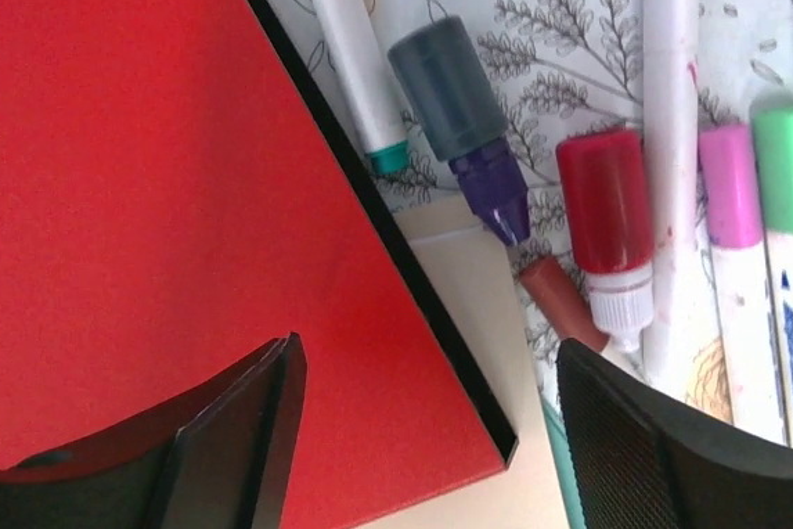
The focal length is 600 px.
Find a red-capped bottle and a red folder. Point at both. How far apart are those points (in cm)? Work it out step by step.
Red-capped bottle: pixel (605, 209), depth ≈ 14.5 cm
Red folder: pixel (96, 182), depth ≈ 16.6 cm
Gap in the image plane ≈ 13.7 cm
Depth gap = 16.6 − 14.5 = 2.1 cm
Total distance = √(gap in the image plane² + depth gap²) = √(13.7² + 2.1²) = 13.9 cm
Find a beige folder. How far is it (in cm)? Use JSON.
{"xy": [456, 526], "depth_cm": 18.5}
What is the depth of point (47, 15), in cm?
15.7
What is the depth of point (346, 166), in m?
0.153
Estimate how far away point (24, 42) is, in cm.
16.1
